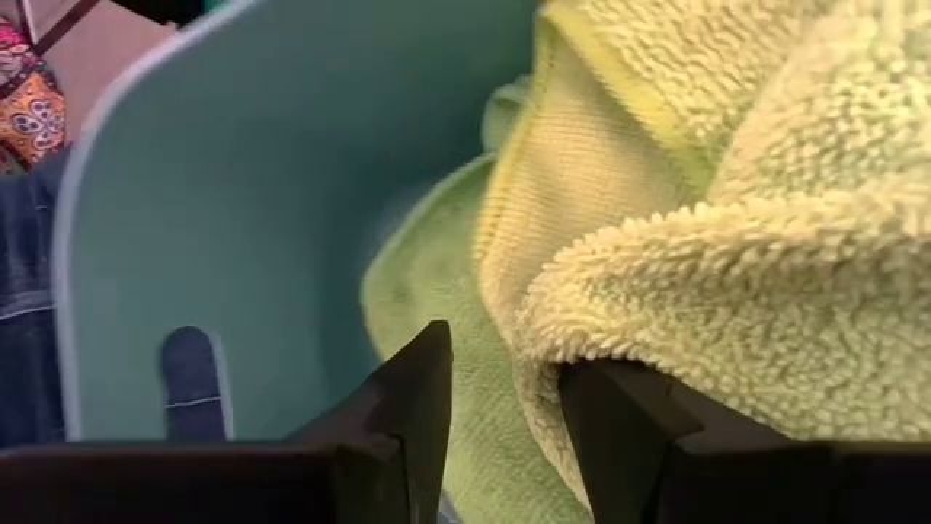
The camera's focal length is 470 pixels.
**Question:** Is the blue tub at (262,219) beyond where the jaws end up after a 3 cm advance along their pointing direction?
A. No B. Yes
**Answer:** B

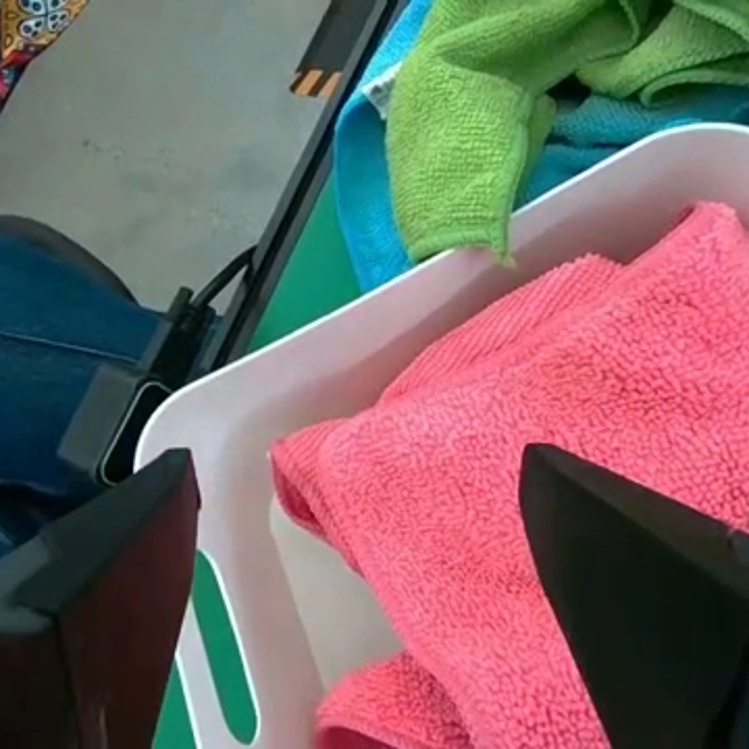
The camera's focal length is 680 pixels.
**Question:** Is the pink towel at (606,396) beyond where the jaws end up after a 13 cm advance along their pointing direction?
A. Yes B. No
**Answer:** B

